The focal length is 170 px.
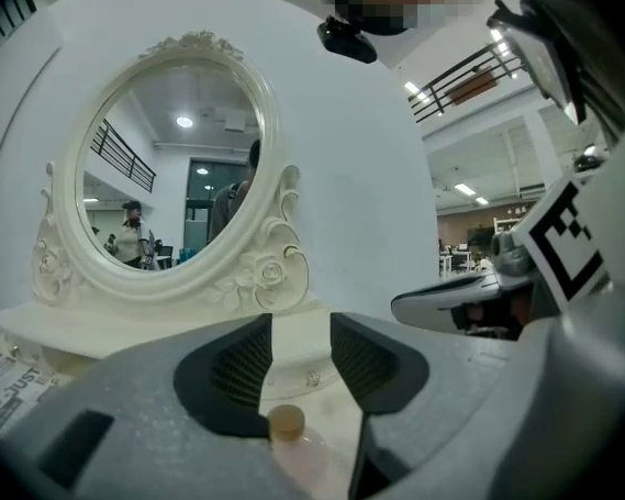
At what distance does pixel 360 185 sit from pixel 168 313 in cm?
56.9

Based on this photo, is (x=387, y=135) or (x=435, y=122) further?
(x=435, y=122)

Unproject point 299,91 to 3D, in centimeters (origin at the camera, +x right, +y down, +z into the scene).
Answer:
(-3.2, -47.1, 36.9)

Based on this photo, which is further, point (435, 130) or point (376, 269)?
point (435, 130)

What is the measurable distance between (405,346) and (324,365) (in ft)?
0.728

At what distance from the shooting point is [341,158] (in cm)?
43.7

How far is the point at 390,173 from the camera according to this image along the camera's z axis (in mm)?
542

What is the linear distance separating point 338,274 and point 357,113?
0.557 m

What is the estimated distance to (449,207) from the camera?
5.081 m

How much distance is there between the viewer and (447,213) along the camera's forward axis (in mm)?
5266

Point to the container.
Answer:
(299, 452)

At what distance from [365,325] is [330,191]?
0.385 metres

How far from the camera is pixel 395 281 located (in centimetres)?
54.8

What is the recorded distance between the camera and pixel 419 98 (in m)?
2.335

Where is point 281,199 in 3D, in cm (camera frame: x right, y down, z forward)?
(-6.2, -10.2, 32.0)

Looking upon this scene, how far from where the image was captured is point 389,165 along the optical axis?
0.541m

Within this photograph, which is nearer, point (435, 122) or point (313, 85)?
point (313, 85)

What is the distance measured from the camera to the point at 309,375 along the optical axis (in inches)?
8.65
